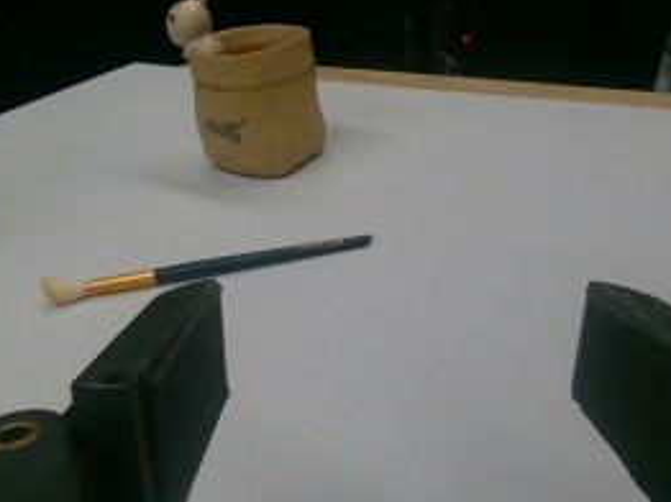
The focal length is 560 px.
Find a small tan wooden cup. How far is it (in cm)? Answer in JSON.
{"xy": [257, 101], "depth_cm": 32.5}
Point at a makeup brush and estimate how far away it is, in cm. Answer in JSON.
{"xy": [65, 290], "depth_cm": 26.7}
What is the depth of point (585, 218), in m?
0.273
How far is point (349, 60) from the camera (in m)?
1.424
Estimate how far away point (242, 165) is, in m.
0.352
